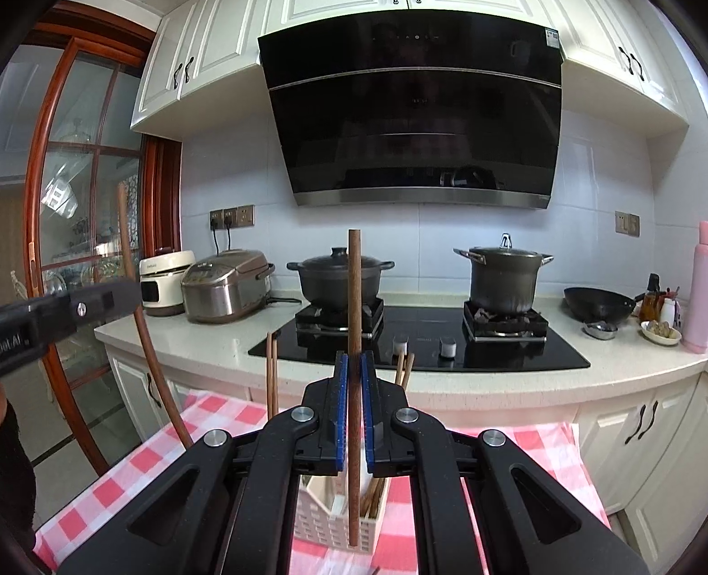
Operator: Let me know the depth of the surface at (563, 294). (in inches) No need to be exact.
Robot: 35 in.
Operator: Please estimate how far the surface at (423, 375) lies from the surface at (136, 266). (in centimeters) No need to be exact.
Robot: 156 cm.
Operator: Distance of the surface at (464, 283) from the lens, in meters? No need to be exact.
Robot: 0.98 m.
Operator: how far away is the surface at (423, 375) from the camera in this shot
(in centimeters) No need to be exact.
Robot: 51 cm.
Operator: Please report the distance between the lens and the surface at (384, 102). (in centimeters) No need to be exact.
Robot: 67 cm.
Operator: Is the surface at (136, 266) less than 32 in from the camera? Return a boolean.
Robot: False
